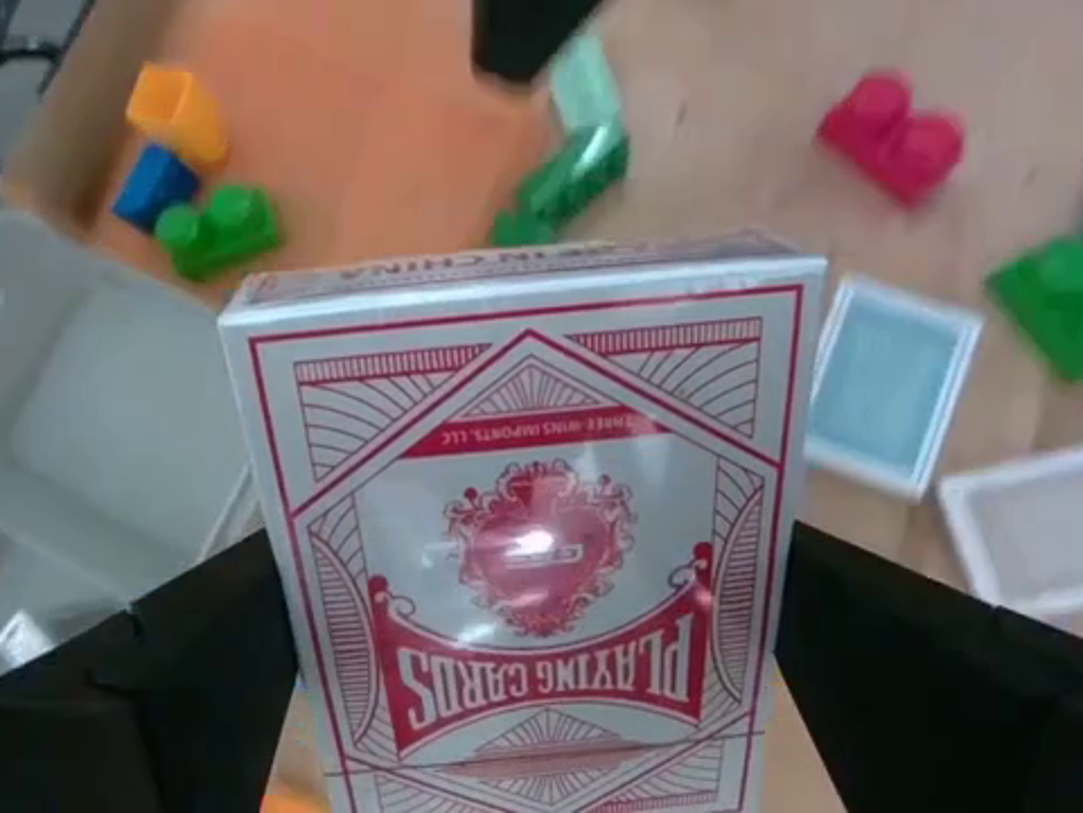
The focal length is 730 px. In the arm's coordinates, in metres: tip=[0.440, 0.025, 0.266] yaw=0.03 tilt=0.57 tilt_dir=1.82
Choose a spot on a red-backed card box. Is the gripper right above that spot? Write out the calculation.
Red-backed card box: pixel (531, 531)
Where the gripper would land: (531, 541)
Gap right in the picture ≈ 0.001 m
Gap up in the picture ≈ 0.000 m
Picture right, in the arm's axes = (cos(yaw), sin(yaw)) = (cos(0.03), sin(0.03)) = (1.000, 0.030)
Picture up, in the arm's axes = (-sin(yaw), cos(yaw)) = (-0.030, 1.000)
Move = gap right × picture right + gap up × picture up = 0.001 × (1.000, 0.030) + 0.000 × (-0.030, 1.000) = (0.001, 0.000) m
Target = tip + move = (0.440, 0.025) + (0.001, 0.000) = (0.441, 0.025) m
Distance to move = √(0.001² + 0.000²) = 0.001 m
Lined up (within 0.02 m)? 0.001 < 0.02, so yes
